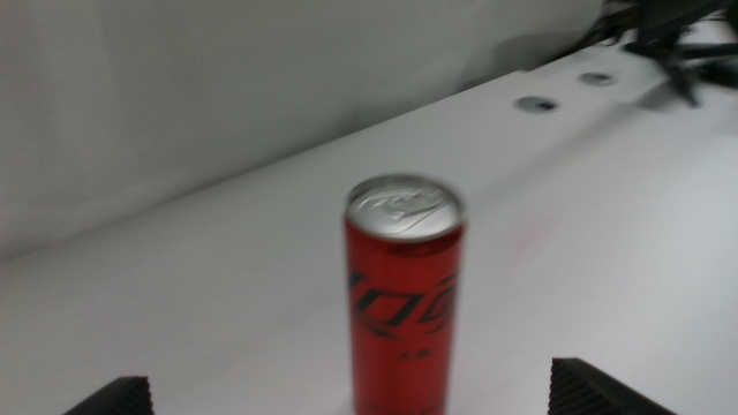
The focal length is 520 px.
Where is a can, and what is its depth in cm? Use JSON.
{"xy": [403, 302], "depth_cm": 21.5}
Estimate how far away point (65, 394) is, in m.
0.314
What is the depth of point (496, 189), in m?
0.448
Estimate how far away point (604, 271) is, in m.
0.363
